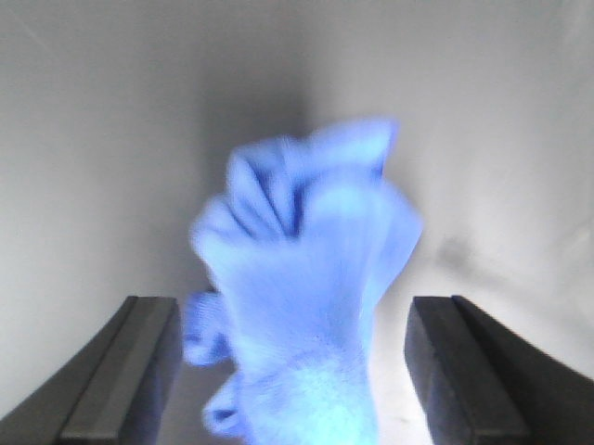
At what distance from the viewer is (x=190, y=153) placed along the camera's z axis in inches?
7.95

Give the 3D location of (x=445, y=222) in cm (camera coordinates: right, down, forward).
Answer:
(6.3, 0.6, 19.4)

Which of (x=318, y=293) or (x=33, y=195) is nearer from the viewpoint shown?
(x=318, y=293)

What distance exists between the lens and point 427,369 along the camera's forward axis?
10.0 centimetres

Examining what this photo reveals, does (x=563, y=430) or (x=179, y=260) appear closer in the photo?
(x=563, y=430)

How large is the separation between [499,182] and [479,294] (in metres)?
0.048

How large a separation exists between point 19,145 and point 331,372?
0.170 m

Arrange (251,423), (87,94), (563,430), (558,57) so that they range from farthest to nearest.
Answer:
(87,94)
(558,57)
(251,423)
(563,430)

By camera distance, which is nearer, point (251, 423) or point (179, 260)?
point (251, 423)

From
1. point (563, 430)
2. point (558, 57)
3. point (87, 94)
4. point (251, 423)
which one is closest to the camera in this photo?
point (563, 430)

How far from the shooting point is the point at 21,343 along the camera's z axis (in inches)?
8.41

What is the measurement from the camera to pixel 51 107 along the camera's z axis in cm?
20.8

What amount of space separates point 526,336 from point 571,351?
1.9 centimetres

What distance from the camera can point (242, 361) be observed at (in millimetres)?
157

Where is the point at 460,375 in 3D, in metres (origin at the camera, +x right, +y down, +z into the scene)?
(0.030, 0.031, 0.086)

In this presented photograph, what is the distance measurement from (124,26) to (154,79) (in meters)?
0.027

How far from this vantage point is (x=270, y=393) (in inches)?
6.09

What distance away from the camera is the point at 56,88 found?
8.19 inches

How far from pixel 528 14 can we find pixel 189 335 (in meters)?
0.195

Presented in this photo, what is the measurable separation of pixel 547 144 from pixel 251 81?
0.124m

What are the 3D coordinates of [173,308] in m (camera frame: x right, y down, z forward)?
(-0.029, 0.024, 0.109)

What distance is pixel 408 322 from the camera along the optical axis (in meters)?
0.117

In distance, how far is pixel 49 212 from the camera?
21.0 centimetres
